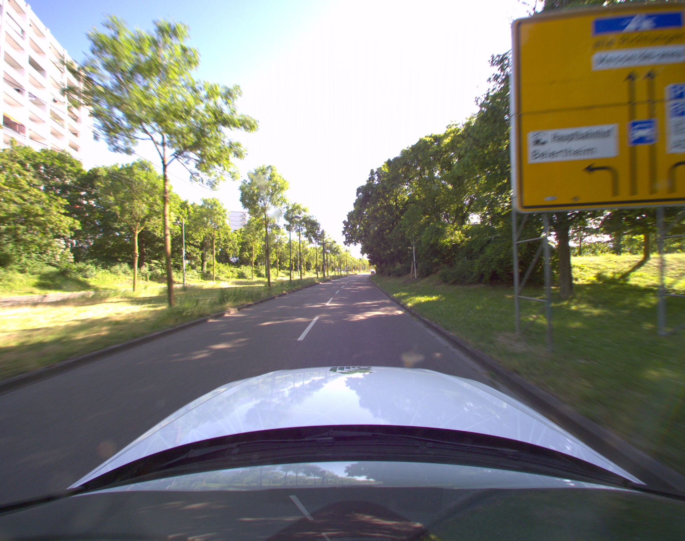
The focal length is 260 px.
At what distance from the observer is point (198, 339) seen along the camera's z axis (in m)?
5.97

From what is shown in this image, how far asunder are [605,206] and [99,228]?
3950 cm

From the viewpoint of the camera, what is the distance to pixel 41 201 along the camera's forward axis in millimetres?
20050

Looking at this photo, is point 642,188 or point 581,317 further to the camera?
point 581,317

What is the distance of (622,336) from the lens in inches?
174

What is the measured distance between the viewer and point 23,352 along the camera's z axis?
4537 millimetres

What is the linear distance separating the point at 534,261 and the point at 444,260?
19.7 feet

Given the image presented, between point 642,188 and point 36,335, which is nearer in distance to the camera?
point 642,188

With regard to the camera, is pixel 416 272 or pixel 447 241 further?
pixel 416 272

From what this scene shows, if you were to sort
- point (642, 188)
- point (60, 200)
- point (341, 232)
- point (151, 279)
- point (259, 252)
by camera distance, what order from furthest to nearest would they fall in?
point (259, 252), point (341, 232), point (151, 279), point (60, 200), point (642, 188)

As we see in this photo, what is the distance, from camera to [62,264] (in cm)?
2314

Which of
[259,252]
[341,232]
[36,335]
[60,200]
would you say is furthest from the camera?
[259,252]

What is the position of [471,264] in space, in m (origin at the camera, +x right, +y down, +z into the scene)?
(6.85, -0.27, 14.13)

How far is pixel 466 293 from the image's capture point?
37.7 feet

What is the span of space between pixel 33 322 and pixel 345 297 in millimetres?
11954

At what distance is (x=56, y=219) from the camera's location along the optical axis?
20334 millimetres

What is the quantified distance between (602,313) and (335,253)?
2067 inches

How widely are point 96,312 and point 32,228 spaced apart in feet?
56.8

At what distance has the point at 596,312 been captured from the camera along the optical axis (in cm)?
653

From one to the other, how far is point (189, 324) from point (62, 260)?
2635 cm

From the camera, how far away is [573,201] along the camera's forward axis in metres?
3.89

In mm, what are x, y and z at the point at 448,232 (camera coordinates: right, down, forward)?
(6666, -2385, 16917)

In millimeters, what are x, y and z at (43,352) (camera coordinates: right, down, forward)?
(-5256, 1424, 4439)
